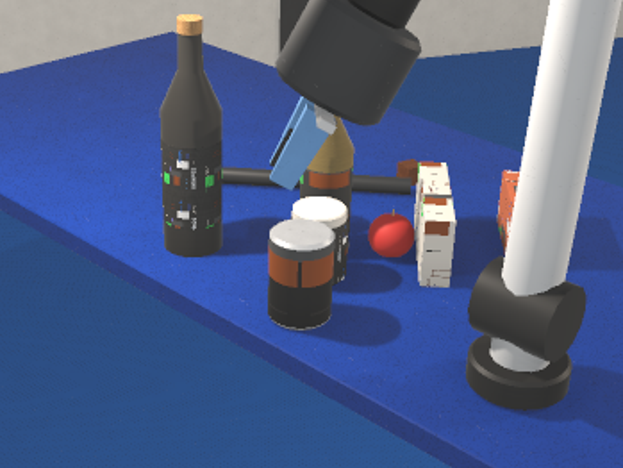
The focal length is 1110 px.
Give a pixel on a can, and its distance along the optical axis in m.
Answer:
(300, 274), 1.228 m

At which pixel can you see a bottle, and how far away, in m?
[191, 152], 1.347 m

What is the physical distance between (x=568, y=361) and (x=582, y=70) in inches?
12.69

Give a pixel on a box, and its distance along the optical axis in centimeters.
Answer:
(434, 225), 132.8 centimeters

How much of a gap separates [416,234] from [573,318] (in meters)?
0.361

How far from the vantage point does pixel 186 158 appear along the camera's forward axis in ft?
4.430

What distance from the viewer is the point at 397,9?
69.6 centimetres

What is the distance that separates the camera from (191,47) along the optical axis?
131.2 centimetres

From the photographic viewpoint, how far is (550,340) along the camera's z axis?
1.103m

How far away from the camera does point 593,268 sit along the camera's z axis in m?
1.423

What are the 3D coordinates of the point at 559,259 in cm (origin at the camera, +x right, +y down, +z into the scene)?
(24.6, 2.6, 109.3)

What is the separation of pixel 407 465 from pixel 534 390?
4.399 feet

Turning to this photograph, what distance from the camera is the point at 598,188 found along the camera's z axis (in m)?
1.650

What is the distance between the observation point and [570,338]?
1.142m

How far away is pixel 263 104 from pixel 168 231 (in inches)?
22.07

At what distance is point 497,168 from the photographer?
5.586 feet

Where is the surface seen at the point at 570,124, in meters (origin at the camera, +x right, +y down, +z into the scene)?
(0.242, -0.103, 1.033)
